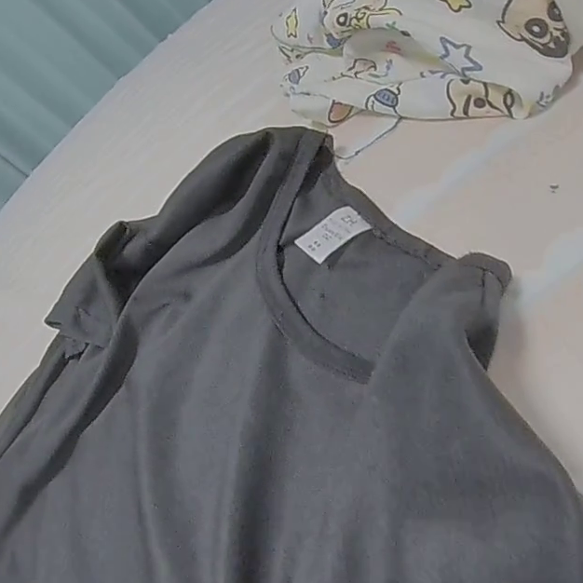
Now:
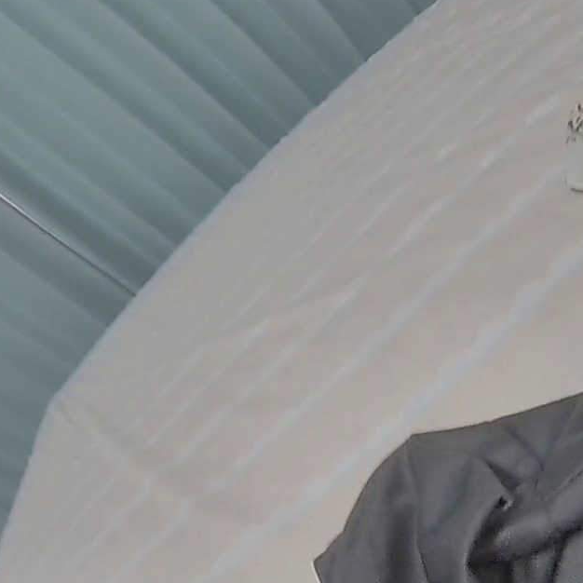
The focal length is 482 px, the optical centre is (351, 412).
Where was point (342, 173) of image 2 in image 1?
[186, 69]
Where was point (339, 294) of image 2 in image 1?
[143, 156]
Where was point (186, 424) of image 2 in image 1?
[37, 259]
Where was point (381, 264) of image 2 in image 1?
[171, 133]
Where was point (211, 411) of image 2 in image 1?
[53, 246]
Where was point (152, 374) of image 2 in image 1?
[26, 234]
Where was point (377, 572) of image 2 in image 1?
[83, 292]
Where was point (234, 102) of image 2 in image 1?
[137, 2]
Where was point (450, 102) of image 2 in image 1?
[269, 13]
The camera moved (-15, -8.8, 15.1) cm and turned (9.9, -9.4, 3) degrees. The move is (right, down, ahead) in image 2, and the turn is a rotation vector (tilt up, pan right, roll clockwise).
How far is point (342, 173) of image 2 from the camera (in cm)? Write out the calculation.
Same point in image 1: (186, 69)
Lens distortion: too large to triangulate
Depth by eye: about 56.6 cm
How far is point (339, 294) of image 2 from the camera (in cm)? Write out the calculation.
Same point in image 1: (143, 156)
Lens distortion: too large to triangulate
Depth by eye: about 39.6 cm
